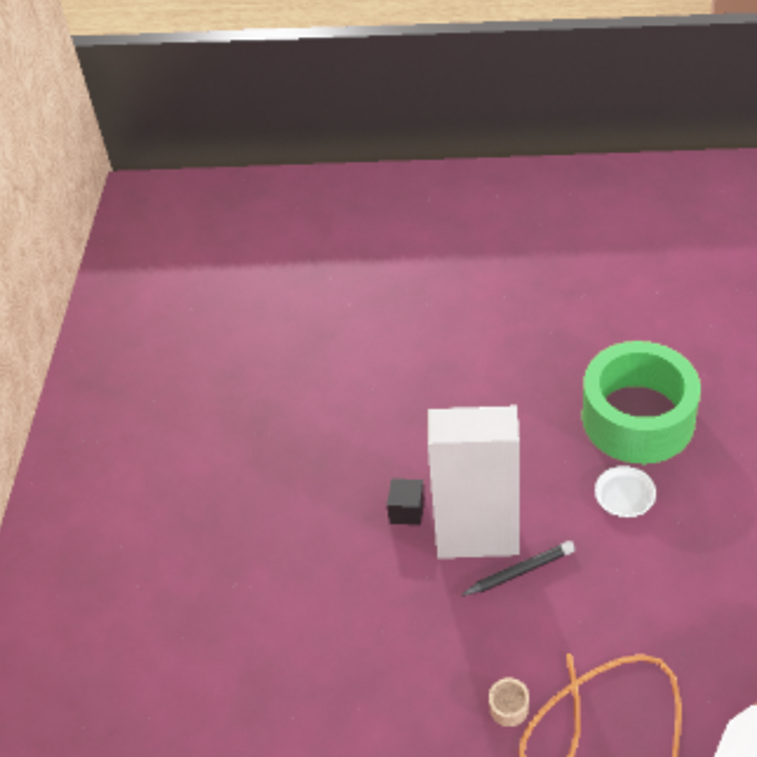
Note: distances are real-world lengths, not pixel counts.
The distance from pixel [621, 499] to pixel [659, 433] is 65 millimetres.
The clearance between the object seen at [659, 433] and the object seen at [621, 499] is 11 millimetres.
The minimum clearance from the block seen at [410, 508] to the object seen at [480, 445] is 14 millimetres.
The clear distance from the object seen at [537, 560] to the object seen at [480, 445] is 9 millimetres.
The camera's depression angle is 49 deg.
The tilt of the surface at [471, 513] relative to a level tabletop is 90 deg.
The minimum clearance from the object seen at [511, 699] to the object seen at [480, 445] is 116 millimetres.
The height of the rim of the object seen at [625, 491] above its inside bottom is 6 millimetres.
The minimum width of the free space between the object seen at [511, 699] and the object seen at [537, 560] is 82 millimetres.
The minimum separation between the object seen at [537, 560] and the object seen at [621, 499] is 44 millimetres.
